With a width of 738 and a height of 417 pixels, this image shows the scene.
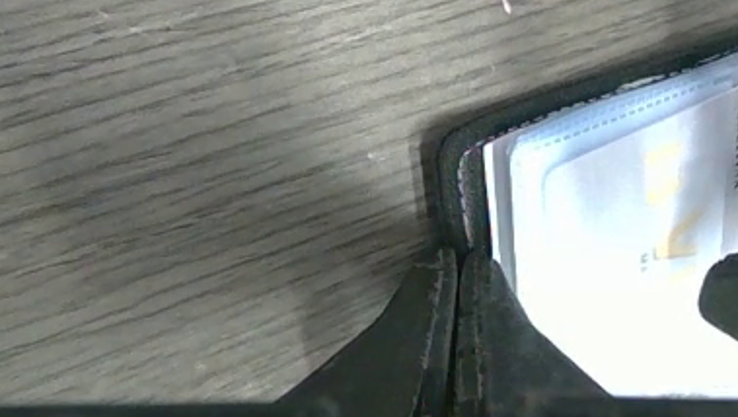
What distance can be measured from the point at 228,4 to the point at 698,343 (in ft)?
0.419

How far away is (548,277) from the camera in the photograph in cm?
15.6

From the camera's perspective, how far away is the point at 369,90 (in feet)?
0.430

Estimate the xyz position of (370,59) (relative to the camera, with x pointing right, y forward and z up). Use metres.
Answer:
(0.001, 0.129, 0.023)

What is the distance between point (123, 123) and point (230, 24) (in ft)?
0.065

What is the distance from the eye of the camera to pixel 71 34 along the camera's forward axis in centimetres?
11.1

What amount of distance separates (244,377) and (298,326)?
0.012 m

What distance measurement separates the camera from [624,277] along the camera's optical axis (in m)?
0.164

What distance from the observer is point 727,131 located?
0.161 m

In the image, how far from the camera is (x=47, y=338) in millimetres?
127

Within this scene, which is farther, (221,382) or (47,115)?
(221,382)

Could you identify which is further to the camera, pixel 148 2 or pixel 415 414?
pixel 148 2

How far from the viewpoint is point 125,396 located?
0.136 m

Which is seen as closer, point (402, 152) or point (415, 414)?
point (415, 414)

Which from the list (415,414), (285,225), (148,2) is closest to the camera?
(415,414)

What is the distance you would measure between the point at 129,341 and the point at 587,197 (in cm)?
8.2

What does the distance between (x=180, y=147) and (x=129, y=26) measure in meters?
0.019

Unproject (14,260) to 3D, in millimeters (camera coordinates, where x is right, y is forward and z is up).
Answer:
(-47, 120, -7)

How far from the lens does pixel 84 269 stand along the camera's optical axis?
124 millimetres

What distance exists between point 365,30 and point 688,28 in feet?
0.223

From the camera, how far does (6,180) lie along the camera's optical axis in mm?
115

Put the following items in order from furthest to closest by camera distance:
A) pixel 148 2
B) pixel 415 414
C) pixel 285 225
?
1. pixel 285 225
2. pixel 148 2
3. pixel 415 414

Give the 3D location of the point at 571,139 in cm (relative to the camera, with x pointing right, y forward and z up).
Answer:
(3.6, 14.5, 1.2)
